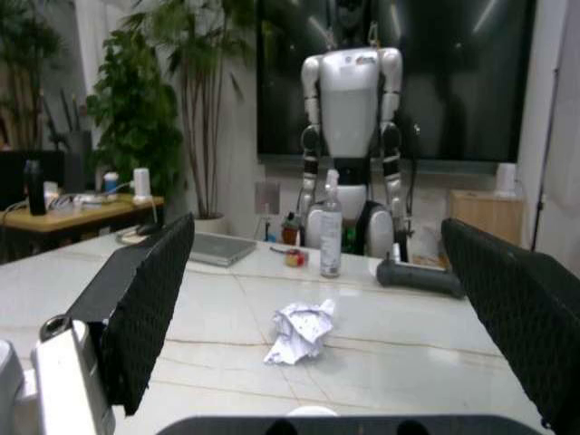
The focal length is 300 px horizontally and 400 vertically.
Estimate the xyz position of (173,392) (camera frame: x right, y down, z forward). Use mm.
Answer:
(-167, 191, 427)

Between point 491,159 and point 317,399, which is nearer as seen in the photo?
point 317,399

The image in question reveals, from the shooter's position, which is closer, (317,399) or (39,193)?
(317,399)

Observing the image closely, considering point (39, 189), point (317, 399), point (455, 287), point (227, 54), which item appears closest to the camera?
point (317, 399)

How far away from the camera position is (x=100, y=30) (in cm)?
283.4

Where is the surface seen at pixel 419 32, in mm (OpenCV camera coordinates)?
(930, -989, 2046)

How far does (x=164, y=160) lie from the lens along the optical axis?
9.665 feet

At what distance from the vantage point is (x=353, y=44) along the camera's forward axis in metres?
1.016

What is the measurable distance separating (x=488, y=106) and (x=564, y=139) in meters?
0.533

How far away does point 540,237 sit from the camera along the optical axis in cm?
166.6

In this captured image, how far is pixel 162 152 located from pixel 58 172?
1170 mm

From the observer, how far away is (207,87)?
2.771m

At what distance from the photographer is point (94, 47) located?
282.7 cm

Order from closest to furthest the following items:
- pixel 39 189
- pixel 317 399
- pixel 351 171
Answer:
pixel 317 399
pixel 351 171
pixel 39 189

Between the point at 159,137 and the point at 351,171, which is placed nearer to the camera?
the point at 351,171

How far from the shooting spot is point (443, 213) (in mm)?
2191

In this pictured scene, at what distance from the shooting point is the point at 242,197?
2.964 m

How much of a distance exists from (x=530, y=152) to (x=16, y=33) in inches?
185.79

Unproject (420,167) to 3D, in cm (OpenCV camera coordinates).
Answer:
(98.3, -28.8, 214.4)

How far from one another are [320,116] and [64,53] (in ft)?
11.907

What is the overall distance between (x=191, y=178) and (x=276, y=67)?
134.5 centimetres

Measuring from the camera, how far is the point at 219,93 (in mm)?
2801

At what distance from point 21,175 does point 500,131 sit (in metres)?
2.918
